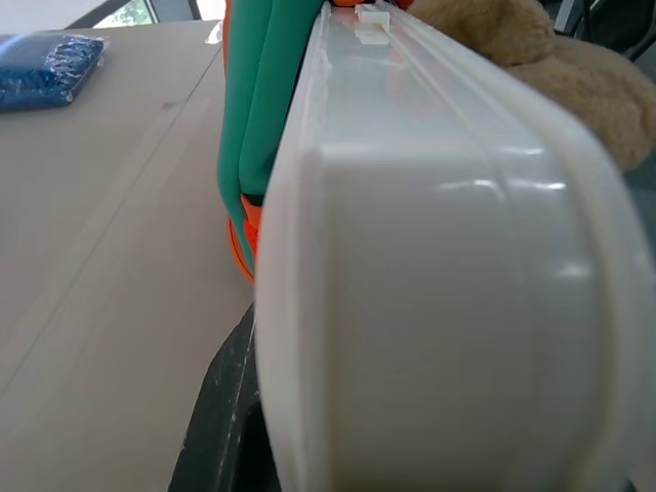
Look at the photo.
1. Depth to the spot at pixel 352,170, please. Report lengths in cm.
approximately 7 cm
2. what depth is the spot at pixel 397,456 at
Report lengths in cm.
approximately 6 cm
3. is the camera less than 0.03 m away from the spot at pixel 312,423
no
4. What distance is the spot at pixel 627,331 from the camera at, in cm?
approximately 7 cm
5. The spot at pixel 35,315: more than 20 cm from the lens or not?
yes
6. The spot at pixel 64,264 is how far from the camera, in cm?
approximately 33 cm
